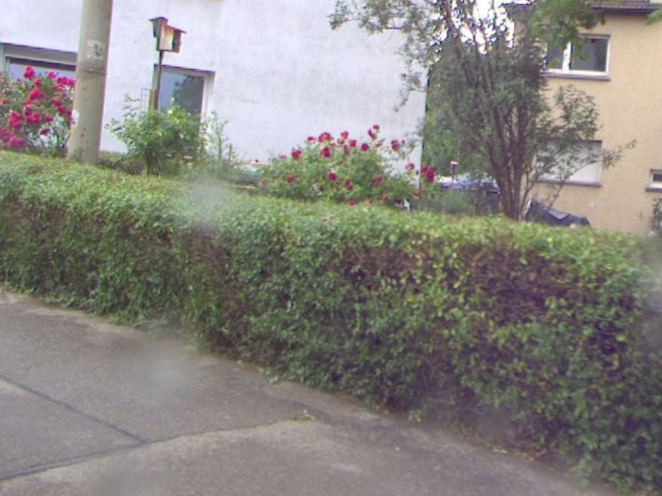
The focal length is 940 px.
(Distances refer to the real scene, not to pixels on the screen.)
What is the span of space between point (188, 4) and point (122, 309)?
873 centimetres

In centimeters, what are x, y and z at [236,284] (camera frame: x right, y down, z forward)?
(-57, 22, 617)

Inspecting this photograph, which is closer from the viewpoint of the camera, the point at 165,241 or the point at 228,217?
the point at 228,217

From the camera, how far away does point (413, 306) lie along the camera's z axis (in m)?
5.09

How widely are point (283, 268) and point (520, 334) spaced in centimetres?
175

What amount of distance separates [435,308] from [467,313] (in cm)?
28

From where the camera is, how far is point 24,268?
27.0ft

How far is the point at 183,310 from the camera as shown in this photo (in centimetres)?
679

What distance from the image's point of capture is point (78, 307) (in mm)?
7752

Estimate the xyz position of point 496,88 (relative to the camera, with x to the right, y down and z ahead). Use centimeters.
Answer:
(134, -124, 747)

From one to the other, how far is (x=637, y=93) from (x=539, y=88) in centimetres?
1971

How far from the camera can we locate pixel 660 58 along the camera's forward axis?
1009 inches

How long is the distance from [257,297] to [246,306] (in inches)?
8.4

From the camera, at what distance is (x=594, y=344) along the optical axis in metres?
4.29

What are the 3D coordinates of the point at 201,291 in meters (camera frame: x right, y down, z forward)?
(-0.83, 0.28, 6.53)

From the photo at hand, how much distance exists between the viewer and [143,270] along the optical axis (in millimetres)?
6891

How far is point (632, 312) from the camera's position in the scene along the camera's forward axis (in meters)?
4.14

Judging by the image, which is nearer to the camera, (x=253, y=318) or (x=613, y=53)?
(x=253, y=318)

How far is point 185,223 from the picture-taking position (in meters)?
6.52

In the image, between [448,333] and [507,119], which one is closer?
[448,333]

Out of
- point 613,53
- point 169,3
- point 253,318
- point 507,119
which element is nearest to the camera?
point 253,318

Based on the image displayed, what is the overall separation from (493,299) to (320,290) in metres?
1.23

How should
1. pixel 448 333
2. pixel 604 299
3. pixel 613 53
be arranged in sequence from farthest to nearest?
pixel 613 53, pixel 448 333, pixel 604 299
